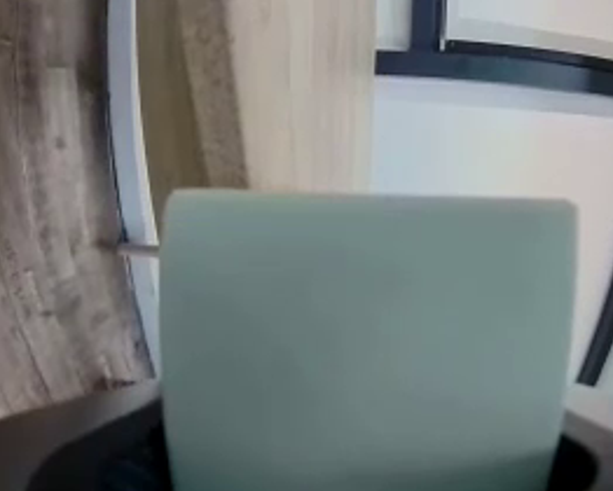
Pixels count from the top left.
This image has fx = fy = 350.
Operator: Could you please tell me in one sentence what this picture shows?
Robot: It shows a smooth, pale green object with a flat face close to the camera, with wood-look and white surfaces behind it.
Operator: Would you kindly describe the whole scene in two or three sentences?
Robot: A plain, pale green object with rounded corners fills much of the lower part of the view, with dark and grey parts at the bottom on both sides of it. Behind it are a greyish-brown wood-look surface on the left, a lighter wood-grain panel in the middle, and a white area with dark bars on the right. The view is somewhat curved and slightly blurry.
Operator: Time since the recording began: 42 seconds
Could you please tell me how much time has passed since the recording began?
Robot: It has been 42 seconds since the recording began.
Operator: What's the camera's distance to the surface at 340,281? Tell me briefly.
Robot: Maybe 69 millimeters.
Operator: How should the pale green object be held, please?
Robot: Gently but firmly, by opposite sides.
